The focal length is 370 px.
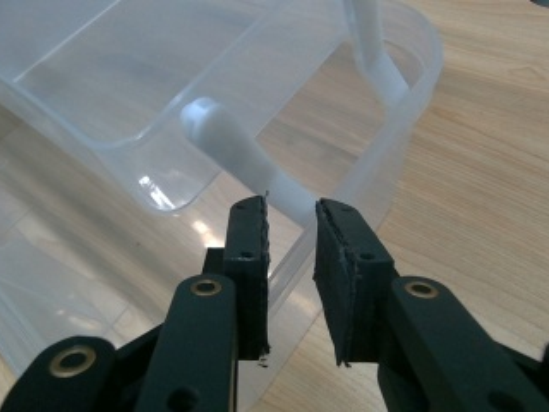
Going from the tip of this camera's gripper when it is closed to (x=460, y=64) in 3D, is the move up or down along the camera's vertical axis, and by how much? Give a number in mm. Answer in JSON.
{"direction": "up", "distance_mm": 109}

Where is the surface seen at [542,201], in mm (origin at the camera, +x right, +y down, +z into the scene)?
(149, -2, 212)

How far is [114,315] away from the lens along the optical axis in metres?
0.214

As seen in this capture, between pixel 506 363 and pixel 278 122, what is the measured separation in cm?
23.6

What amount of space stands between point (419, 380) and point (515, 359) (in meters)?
0.018

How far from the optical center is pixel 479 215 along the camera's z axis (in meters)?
0.214

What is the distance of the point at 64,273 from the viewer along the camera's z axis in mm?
234

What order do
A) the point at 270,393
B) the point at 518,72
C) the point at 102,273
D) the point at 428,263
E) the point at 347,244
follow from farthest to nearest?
1. the point at 518,72
2. the point at 102,273
3. the point at 428,263
4. the point at 270,393
5. the point at 347,244

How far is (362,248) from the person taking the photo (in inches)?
3.11

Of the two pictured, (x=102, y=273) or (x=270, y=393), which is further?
(x=102, y=273)

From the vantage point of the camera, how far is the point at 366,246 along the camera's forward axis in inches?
3.13

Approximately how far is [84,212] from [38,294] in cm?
6.2

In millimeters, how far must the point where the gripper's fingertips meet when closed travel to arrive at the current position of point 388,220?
125

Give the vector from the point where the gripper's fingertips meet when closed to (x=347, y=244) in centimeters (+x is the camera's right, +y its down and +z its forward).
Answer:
(1.2, 0.2, -3.2)

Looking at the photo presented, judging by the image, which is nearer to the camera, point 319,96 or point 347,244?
point 347,244

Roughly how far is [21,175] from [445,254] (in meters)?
0.310

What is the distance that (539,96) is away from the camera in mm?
249

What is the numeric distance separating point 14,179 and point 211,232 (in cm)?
18.1

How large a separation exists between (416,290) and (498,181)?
18.6cm

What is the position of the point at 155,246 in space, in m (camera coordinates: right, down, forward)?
(-0.076, 0.026, 0.234)

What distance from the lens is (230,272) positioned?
7.6 cm

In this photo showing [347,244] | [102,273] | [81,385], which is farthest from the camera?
[102,273]

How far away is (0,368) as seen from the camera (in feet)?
0.688

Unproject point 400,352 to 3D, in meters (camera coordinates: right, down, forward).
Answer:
(0.022, 0.026, 0.067)

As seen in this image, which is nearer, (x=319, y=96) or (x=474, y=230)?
(x=474, y=230)

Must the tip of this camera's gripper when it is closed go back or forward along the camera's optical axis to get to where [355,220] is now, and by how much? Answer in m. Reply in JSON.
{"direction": "back", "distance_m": 0.021}

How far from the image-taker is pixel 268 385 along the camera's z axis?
7.25 inches
